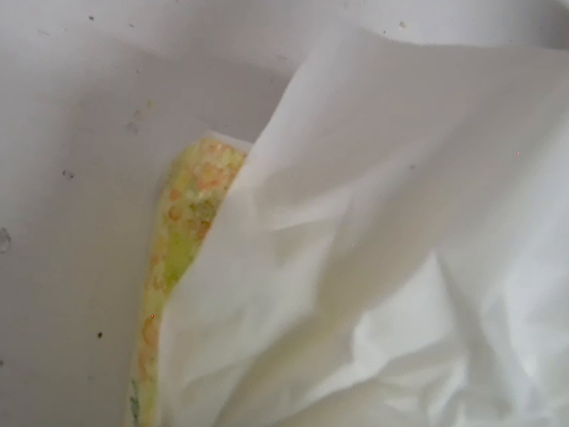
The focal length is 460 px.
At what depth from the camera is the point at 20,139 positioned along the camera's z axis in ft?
0.336

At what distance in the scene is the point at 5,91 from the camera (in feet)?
0.331

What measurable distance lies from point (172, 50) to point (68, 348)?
84mm

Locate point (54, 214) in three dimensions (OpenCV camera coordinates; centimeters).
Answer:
(-5.8, 0.0, 10.7)

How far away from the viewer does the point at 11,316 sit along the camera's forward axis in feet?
0.326

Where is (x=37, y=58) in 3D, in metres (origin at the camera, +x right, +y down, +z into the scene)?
(-0.063, -0.038, 0.106)

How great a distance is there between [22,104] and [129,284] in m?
0.052

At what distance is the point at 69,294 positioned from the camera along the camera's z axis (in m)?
0.108

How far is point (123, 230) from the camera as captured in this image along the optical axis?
118mm

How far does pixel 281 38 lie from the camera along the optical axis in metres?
0.154

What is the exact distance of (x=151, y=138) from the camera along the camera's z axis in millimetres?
124

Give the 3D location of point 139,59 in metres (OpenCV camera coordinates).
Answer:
(-0.041, -0.041, 0.124)

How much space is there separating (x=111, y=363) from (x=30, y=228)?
0.130 feet

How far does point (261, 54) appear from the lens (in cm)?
14.8

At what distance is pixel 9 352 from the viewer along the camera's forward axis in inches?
3.89

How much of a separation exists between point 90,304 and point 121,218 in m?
0.023
